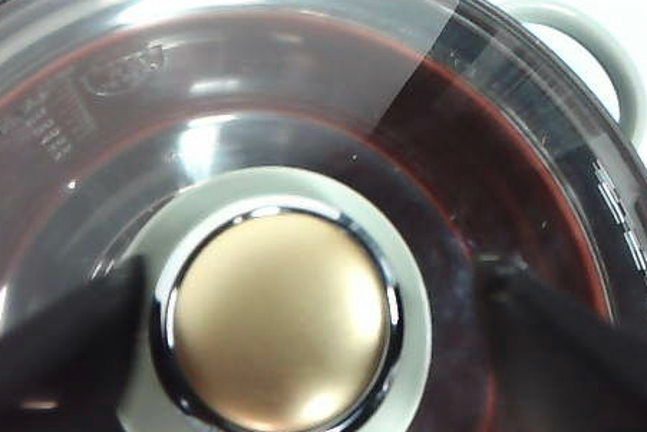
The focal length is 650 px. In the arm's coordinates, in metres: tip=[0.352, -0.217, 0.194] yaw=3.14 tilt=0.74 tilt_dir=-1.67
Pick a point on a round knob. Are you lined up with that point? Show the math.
Round knob: pixel (281, 304)
Going straight down, the gripper lands at: (310, 273)
Error right in the image ≈ -0.006 m
Error up in the image ≈ -0.008 m
Image right, in the arm's axes = (cos(yaw), sin(yaw)) = (cos(3.14), sin(3.14)) = (-1.000, 0.002)
Image up, in the arm's axes = (-sin(yaw), cos(yaw)) = (-0.002, -1.000)
Move = error right * image right + error up * image up = -0.006 * (-1.000, 0.002) + (-0.008) * (-0.002, -1.000) = (0.006, 0.008) m
Target = tip + move = (0.352, -0.217) + (0.006, 0.008) = (0.358, -0.209) m
Length of the move = sqrt(0.006^2 + 0.008^2) = 0.010 m
Lined up (within 0.02 m)? 0.010 < 0.02, so yes
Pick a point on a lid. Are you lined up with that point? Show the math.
Lid: pixel (161, 96)
Going straight down, the gripper lands at: (310, 273)
Error right in the image ≈ -0.042 m
Error up in the image ≈ 0.067 m
Image right, in the arm's axes = (cos(yaw), sin(yaw)) = (cos(3.14), sin(3.14)) = (-1.000, 0.002)
Image up, in the arm's axes = (-sin(yaw), cos(yaw)) = (-0.002, -1.000)
Move = error right * image right + error up * image up = -0.042 * (-1.000, 0.002) + 0.067 * (-0.002, -1.000) = (0.042, -0.067) m
Target = tip + move = (0.352, -0.217) + (0.042, -0.067) = (0.394, -0.284) m
Length of the move = sqrt(0.042^2 + (-0.067)^2) = 0.079 m
Lined up (within 0.02 m)? 0.079 >= 0.02, so no
